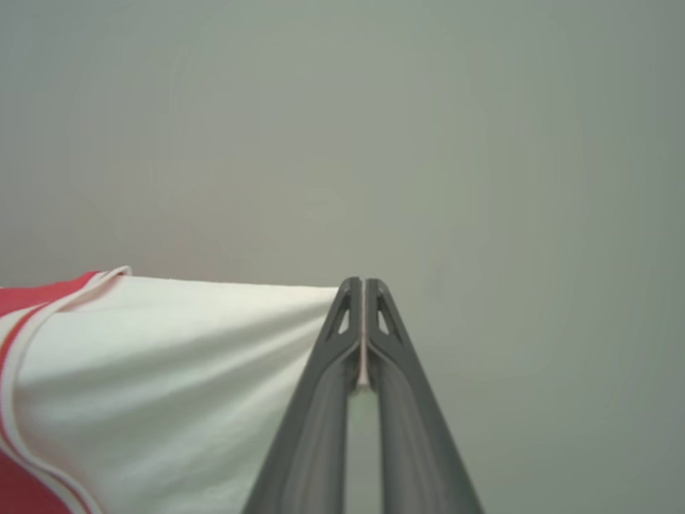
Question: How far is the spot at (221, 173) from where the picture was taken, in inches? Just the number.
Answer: 12.9

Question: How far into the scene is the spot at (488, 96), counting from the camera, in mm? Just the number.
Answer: 306

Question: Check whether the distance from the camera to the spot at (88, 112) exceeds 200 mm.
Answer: yep

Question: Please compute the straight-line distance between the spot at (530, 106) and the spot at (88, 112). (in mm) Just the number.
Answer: 397

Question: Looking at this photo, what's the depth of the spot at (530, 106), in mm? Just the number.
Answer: 301

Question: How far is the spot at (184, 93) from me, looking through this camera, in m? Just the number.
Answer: 0.306

